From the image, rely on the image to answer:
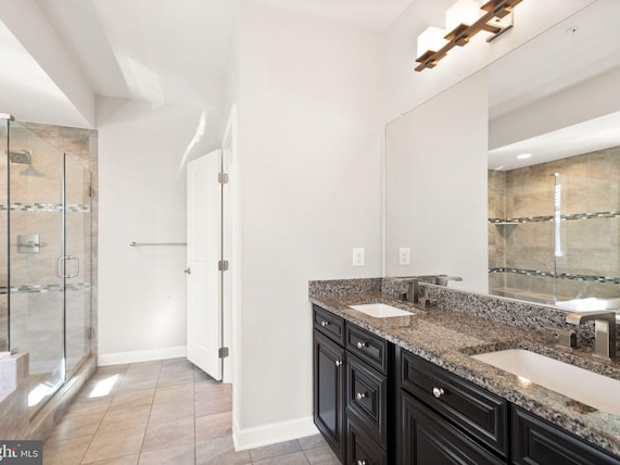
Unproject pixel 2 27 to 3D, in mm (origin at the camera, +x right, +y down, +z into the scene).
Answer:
(-1643, -1095, 1800)

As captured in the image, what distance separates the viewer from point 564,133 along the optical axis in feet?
4.14

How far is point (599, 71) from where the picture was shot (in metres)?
1.14

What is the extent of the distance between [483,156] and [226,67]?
232 cm

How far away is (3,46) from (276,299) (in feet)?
7.14

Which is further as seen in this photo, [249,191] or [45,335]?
[45,335]

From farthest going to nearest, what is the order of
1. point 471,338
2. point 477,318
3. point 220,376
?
point 220,376, point 477,318, point 471,338

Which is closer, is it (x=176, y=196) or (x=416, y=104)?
(x=416, y=104)

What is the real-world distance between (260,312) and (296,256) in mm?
415

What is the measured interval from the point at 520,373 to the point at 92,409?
288cm

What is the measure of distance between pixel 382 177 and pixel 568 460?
1.88 metres

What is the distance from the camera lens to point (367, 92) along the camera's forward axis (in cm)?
236

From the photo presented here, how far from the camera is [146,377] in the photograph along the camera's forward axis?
312cm

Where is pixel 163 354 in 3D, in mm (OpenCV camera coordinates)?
(-1579, 1317, 3603)

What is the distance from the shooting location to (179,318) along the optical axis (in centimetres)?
368

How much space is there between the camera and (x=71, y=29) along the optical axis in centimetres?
240

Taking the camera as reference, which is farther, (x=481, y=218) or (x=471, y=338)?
(x=481, y=218)

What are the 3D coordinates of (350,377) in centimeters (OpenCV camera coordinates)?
(21, 74, 169)

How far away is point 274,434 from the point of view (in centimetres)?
206

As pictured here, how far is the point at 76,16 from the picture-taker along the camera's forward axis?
2.26 m

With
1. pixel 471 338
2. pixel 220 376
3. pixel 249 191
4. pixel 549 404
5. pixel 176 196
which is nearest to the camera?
pixel 549 404

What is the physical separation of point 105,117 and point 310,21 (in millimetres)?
2469

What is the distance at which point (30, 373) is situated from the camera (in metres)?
2.35
